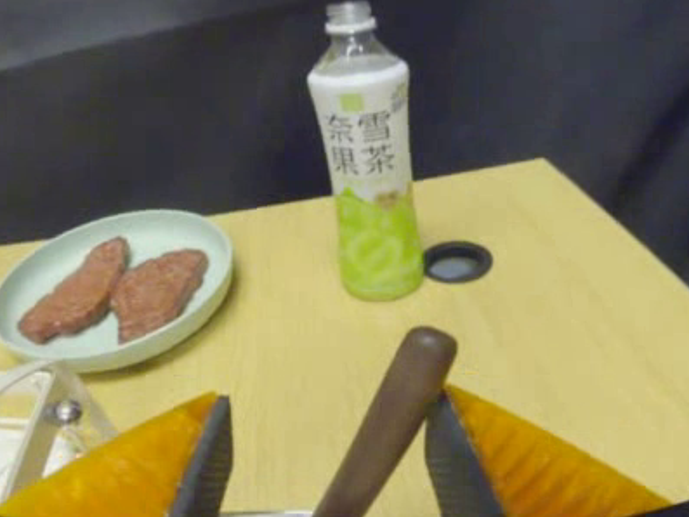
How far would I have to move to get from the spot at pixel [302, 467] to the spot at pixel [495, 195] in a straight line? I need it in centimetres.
34.5 centimetres.
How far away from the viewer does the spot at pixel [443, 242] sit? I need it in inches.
17.3 inches.
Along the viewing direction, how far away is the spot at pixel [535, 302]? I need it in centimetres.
35.7 centimetres.
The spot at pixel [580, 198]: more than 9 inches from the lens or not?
Yes.
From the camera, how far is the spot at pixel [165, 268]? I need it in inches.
16.2 inches.
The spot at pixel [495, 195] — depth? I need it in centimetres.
50.5 centimetres.
